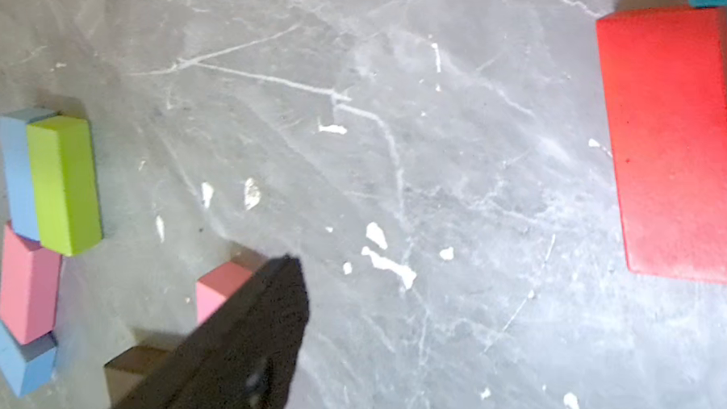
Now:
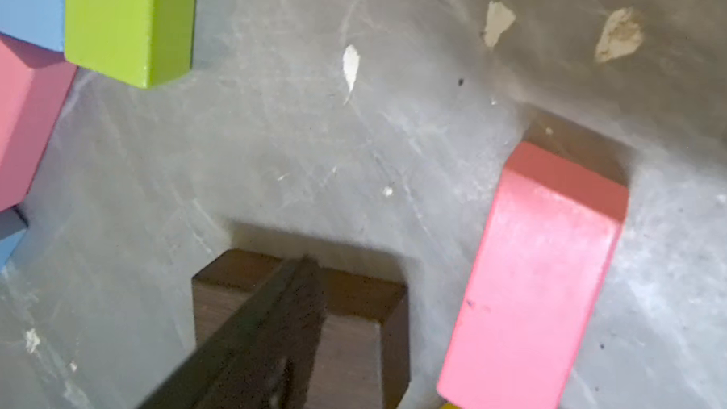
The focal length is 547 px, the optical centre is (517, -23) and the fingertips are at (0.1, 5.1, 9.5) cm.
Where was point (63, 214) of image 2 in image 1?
[69, 335]
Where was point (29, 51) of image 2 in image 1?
[28, 242]
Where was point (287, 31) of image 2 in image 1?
[134, 211]
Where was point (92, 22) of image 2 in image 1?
[46, 223]
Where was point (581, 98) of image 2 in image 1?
[246, 232]
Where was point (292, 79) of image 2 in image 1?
[140, 238]
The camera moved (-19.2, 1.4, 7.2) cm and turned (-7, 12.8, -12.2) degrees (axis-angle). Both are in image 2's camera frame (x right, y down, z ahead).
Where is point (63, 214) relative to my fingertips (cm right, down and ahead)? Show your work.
Match in image 1: (69, 335)
Lens distortion: small
Corrected for the turn = (69, 335) rotated by (7, -12.8, 12.2) degrees = (-220, 193)
Disparity in x = -220 − 63 = -283 px
Pixels from centre = -220 − 517 = -737 px
Depth = (focal length × move right − pixels from centre × move ahead) / disparity = (547 × (-19.2) − (-737) × 7.2) / (-283) = (-10502.4 − (-5306.4)) / (-283) = -5196 / (-283) = 18.4 cm
Right of the camera ≈ -15.4 cm
Down from the camera ≈ 7.4 cm
From the fingertips = (right, down, depth) − fingertips = (-15.4, 7.4, 18.4) − (0.1, 5.1, 9.5) = (-15.5, 2.3, 8.9) cm
Between the fingers? no
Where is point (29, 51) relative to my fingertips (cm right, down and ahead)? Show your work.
Match in image 1: (28, 242)
Lens distortion: small
Corrected for the turn = (28, 242) rotated by (7, -12.8, 12.2) degrees = (-273, 80)
Disparity in x = -273 − 29 = -302 px
Pixels from centre = -273 − 517 = -790 px
Depth = (focal length × move right − pixels from centre × move ahead) / disparity = (547 × (-19.2) − (-790) × 7.2) / (-302) = (-10502.4 − (-5688)) / (-302) = -4814.4 / (-302) = 15.9 cm
Right of the camera ≈ -14.3 cm
Down from the camera ≈ 2.0 cm
From the fingertips = (right, down, depth) − fingertips = (-14.3, 2.0, 15.9) − (0.1, 5.1, 9.5) = (-14.4, -3.1, 6.4) cm
Between the fingers? no
